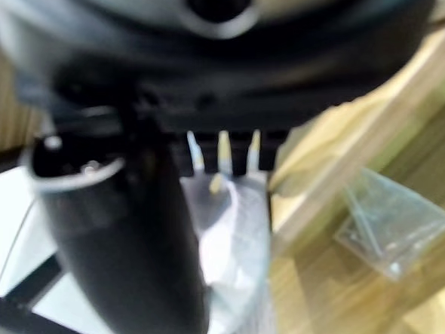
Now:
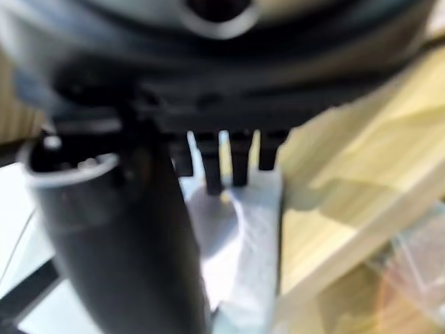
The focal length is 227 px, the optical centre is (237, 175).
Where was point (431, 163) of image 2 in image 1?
[350, 144]
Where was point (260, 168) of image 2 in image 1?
on the gripper
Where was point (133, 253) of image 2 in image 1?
on the gripper
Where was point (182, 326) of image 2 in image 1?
on the gripper
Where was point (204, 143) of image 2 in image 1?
on the gripper
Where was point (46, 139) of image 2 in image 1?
on the gripper
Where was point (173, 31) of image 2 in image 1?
on the gripper
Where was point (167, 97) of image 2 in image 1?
on the gripper
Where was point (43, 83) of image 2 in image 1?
on the gripper
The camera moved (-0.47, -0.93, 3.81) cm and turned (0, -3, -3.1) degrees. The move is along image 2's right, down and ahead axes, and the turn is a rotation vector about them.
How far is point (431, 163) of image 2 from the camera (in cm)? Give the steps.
Match in image 1: (350, 144)
Lens distortion: small
Without the rotation = (350, 144) rotated by (0, 3, 3.1) degrees = (367, 150)
Disparity in x = 367 - 431 = -64 px
Pixels from centre = 367 - 237 = 130 px
Depth = (focal length × move right - pixels from centre × move ahead) / disparity = (227 × (-0.47) - 130 × 3.81) / (-64) = (-106.69 - 495.3) / (-64) = -601.99 / (-64) = 9.4 cm
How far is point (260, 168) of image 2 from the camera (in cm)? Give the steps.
Match in image 1: it moves with the camera, so can't triangulate
Depth ≈ 15.5 cm
